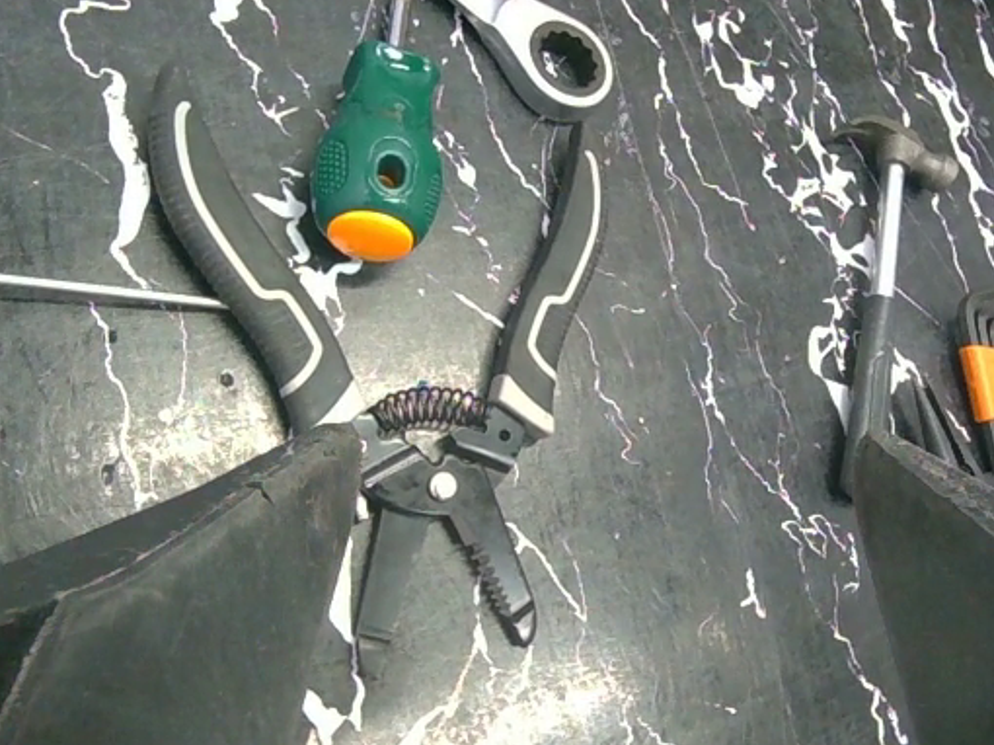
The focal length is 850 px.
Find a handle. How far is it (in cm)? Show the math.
Pixel: (250, 277)
Endpoints: (203, 274), (266, 238)
Span in the image = sqrt((266 - 203)^2 + (274 - 238)^2) = 73 px
Real span: about 1.7 cm
Depth = focal length * real span / span in the image = 850 * 1.7 / 73 = 19.8 cm
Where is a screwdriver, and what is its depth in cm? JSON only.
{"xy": [375, 180], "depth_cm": 21.0}
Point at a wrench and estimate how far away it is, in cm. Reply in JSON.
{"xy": [542, 43], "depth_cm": 28.4}
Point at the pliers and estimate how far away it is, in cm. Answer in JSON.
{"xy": [421, 484], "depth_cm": 22.4}
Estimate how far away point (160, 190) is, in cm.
20.6
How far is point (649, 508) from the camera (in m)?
0.264
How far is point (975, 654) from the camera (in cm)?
10.0
